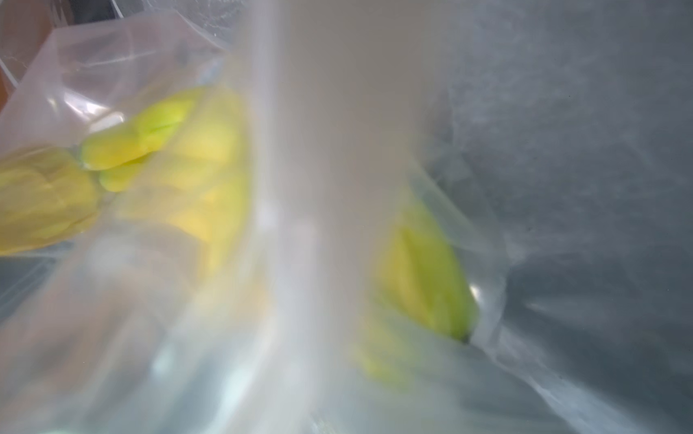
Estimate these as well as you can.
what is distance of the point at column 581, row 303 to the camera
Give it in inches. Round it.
4
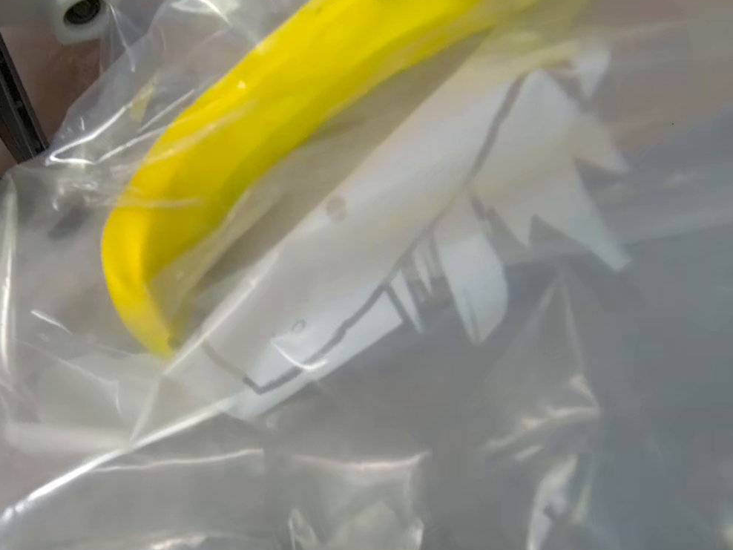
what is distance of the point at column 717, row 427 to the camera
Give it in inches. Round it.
4
